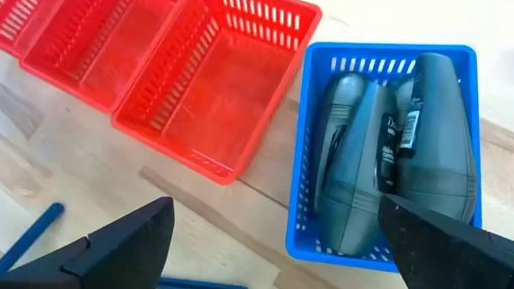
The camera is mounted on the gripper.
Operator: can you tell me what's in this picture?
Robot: a robot gripper's dark fingers are over a light wooden surface with some plastic baskets, one of them holding several dark grey-green objects with black labels.
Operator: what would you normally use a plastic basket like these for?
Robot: it's for holding and sorting small items.
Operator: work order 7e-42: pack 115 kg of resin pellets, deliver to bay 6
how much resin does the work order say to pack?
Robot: 115 kg
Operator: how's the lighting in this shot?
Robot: bright, a bit washed out
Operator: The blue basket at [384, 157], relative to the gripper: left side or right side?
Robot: right
